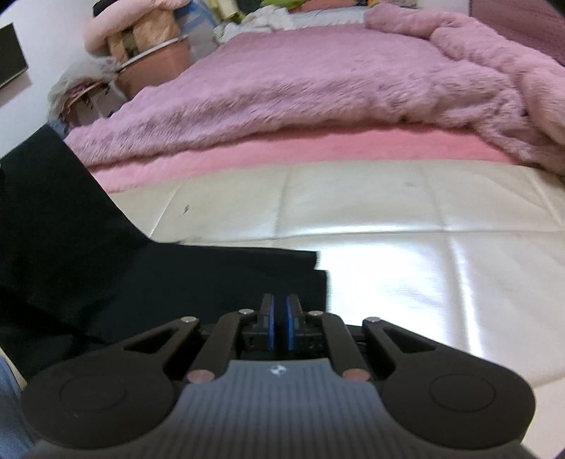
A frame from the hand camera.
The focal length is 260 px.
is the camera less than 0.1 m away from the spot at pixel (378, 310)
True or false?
false
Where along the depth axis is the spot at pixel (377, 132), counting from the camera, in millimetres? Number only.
395
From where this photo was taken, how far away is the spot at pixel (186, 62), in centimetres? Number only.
167.8
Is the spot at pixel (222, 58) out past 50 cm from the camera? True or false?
true
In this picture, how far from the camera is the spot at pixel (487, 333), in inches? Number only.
6.5
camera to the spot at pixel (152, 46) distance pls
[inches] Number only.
52.9
